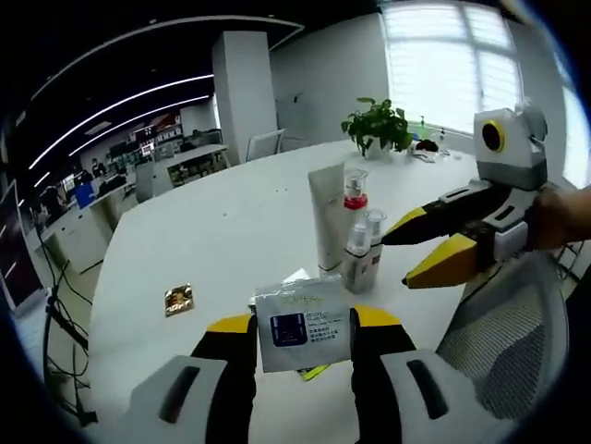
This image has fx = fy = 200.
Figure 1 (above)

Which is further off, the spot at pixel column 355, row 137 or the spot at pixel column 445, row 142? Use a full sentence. In this photo, of the spot at pixel column 355, row 137 and the spot at pixel column 445, row 142, the more distant one is the spot at pixel column 445, row 142.
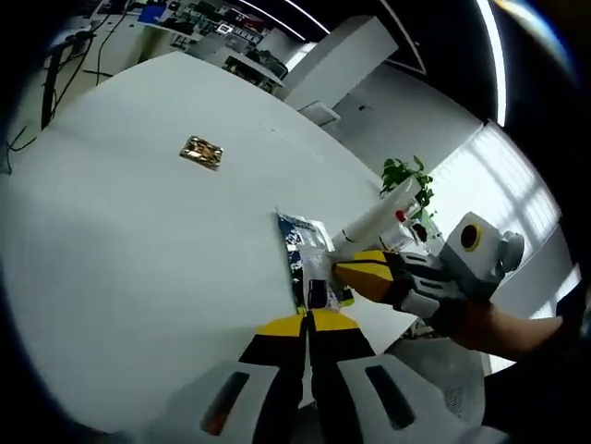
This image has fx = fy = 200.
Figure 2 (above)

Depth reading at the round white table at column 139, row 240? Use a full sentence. The camera is separated from the round white table at column 139, row 240 by 13 centimetres.
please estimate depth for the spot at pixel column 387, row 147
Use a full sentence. The range from the camera to the spot at pixel column 387, row 147 is 265 centimetres.
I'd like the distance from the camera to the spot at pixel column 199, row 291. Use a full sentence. From the lens, the spot at pixel column 199, row 291 is about 15 centimetres away.
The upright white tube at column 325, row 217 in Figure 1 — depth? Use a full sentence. The distance from the camera to the upright white tube at column 325, row 217 in Figure 1 is 25 centimetres.
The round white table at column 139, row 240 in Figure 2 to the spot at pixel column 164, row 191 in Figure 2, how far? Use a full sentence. Between the round white table at column 139, row 240 in Figure 2 and the spot at pixel column 164, row 191 in Figure 2, the distance is 7 centimetres.
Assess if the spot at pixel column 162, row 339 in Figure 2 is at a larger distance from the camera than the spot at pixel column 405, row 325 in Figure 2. no
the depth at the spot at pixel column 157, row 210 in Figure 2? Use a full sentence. The image puts the spot at pixel column 157, row 210 in Figure 2 at a depth of 16 centimetres.
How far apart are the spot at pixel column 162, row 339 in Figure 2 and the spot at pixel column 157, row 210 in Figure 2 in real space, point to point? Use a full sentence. The real-world distance between the spot at pixel column 162, row 339 in Figure 2 and the spot at pixel column 157, row 210 in Figure 2 is approximately 13 centimetres.
